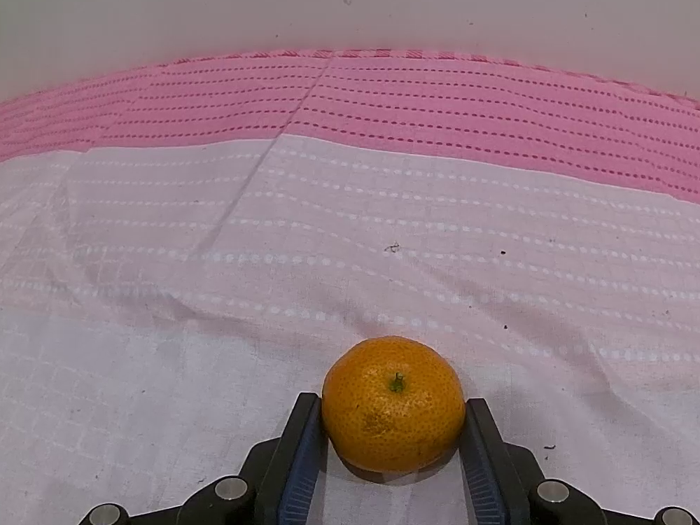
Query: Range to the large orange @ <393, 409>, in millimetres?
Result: It's about 99 millimetres away.
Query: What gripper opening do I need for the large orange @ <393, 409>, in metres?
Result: I'd say 0.036 metres.
